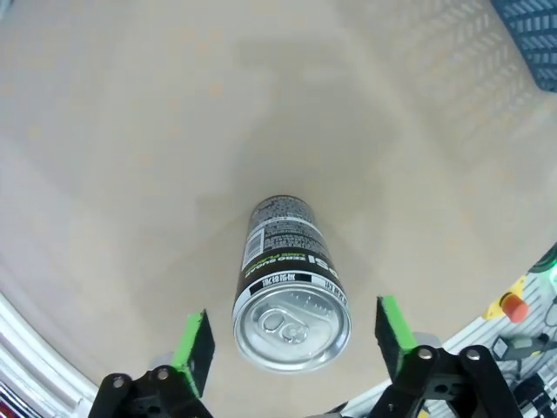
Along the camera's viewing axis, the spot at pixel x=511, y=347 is 0.489 metres out.
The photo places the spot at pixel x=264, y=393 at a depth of 0.339 metres.
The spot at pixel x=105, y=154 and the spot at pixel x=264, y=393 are 0.309 metres apart.
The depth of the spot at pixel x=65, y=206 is 0.250 metres.
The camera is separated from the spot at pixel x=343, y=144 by 0.246 metres.
